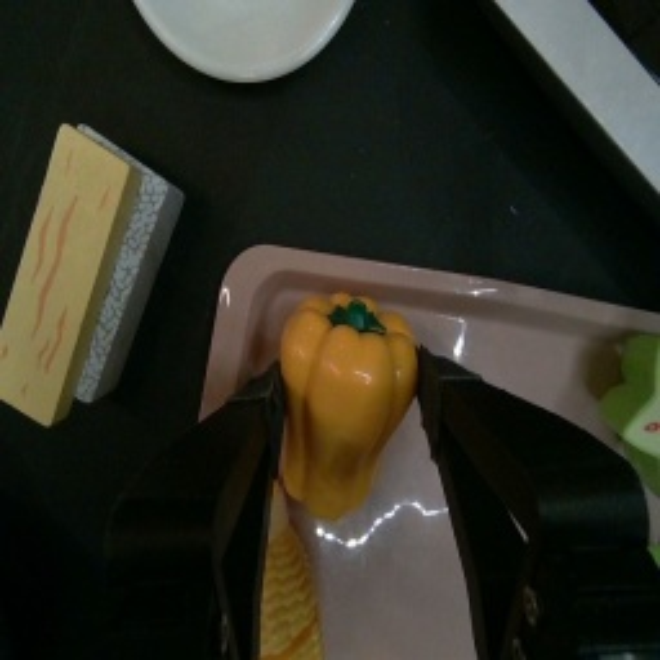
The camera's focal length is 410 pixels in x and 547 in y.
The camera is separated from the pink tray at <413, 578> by 7 inches.
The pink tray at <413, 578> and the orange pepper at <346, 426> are 4 inches apart.
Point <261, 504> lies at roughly 4 inches from the camera.
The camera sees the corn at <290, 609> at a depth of 6 inches.
